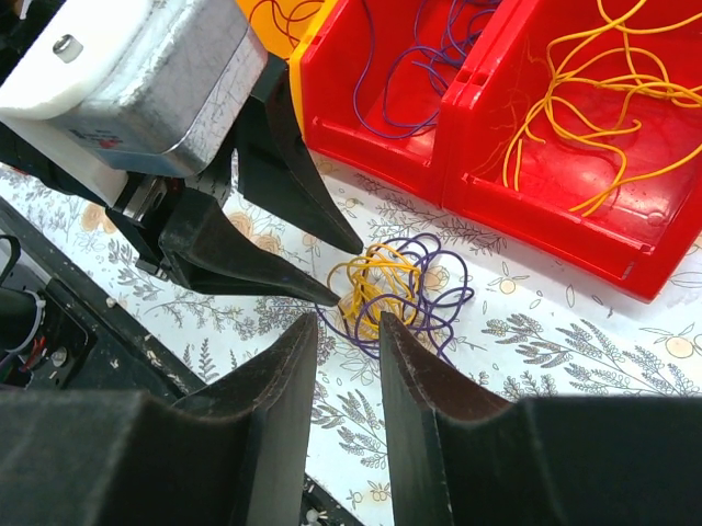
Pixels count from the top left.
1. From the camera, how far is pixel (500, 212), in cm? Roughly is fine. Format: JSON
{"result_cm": 24}
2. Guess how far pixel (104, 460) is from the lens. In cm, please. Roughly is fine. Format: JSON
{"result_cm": 3}
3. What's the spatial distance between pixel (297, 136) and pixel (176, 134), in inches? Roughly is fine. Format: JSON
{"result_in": 4}
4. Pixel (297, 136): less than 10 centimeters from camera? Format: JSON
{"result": false}
